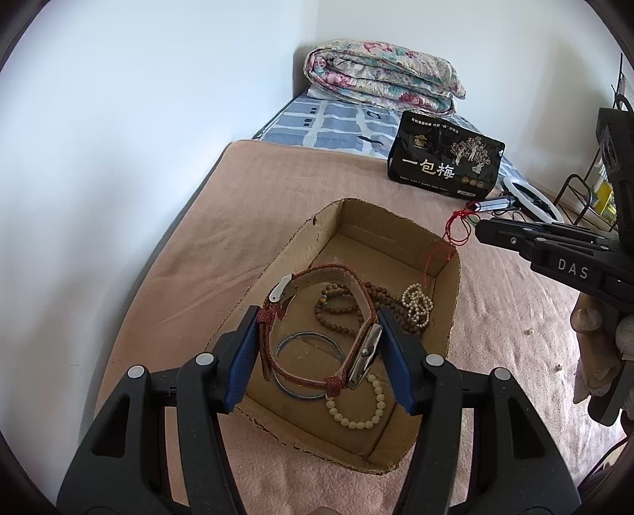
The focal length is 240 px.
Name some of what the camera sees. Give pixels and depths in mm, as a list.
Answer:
- woven red-strapped watch (317,328): 244 mm
- corrugated cardboard box (443,253): 274 mm

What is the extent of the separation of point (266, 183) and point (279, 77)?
56.9 centimetres

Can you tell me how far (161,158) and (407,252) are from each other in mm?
368

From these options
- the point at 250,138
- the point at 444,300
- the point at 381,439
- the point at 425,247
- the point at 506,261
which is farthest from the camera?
the point at 250,138

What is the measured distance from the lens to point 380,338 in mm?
94

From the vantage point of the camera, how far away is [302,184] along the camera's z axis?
0.42m

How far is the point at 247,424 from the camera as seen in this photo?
0.17 metres

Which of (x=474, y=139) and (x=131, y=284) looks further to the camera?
(x=474, y=139)

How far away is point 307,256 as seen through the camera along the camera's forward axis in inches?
11.17

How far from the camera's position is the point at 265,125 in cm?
68.4

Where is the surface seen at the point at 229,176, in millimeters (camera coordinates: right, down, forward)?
(-164, -133, 414)

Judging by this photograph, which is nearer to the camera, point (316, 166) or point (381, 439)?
point (381, 439)

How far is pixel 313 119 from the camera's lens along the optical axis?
0.74m

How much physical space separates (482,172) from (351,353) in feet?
1.60

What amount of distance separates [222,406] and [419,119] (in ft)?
1.56

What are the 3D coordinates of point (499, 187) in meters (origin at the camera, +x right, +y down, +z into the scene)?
(0.543, -0.185, 0.567)

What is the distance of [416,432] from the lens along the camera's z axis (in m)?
0.13

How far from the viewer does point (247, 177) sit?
1.376 feet
